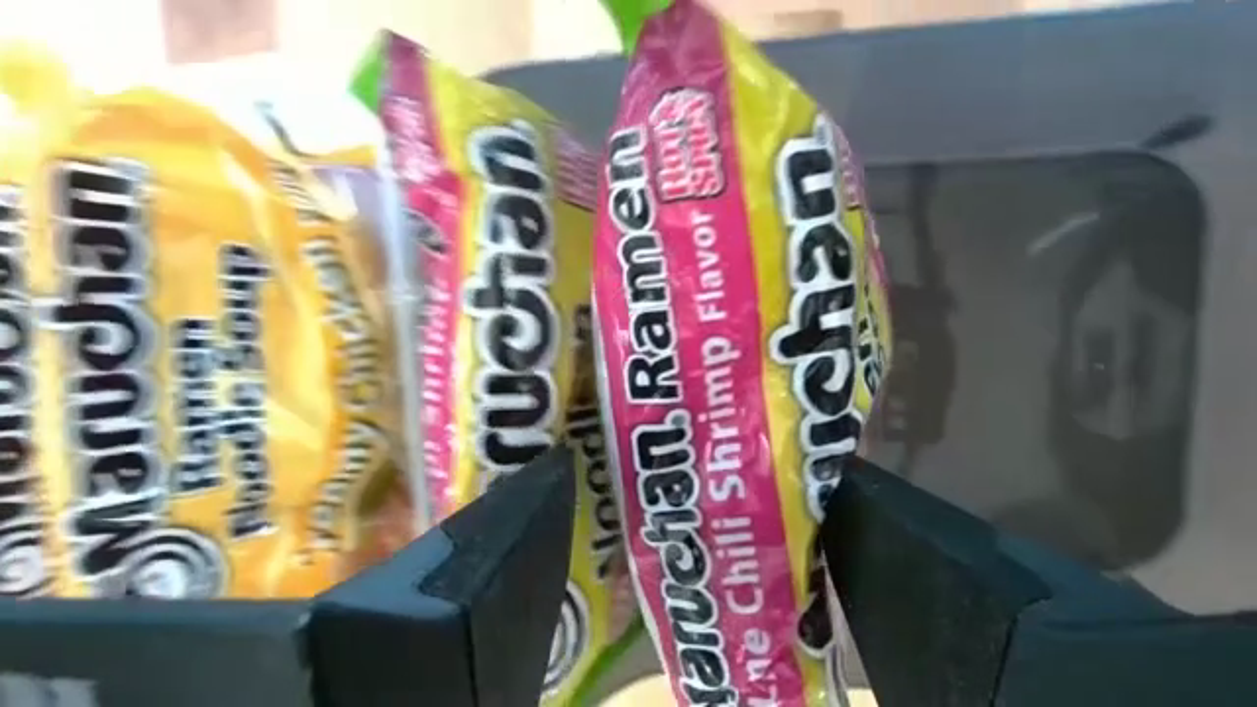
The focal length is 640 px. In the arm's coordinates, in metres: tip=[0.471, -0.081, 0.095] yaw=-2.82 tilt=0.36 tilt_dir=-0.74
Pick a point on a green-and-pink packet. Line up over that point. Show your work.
Green-and-pink packet: pixel (737, 334)
Where the gripper would land: (692, 470)
Gap right in the image ≈ 0.008 m
Gap up in the image ≈ 0.023 m
Image right, in the arm's axes = (cos(yaw), sin(yaw)) = (cos(-2.82), sin(-2.82)) = (-0.949, -0.316)
Image up, in the arm's axes = (-sin(yaw), cos(yaw)) = (0.316, -0.949)
Move = gap right × image right + gap up × image up = 0.008 × (-0.949, -0.316) + 0.023 × (0.316, -0.949) = (0.000, -0.024) m
New position = tip + move = (0.471, -0.081) + (0.000, -0.024) = (0.471, -0.105) m
Distance to move = √(0.000² + (-0.024)²) = 0.024 m
Already lined up (within 0.02 m)? 0.024 ≥ 0.02, so no
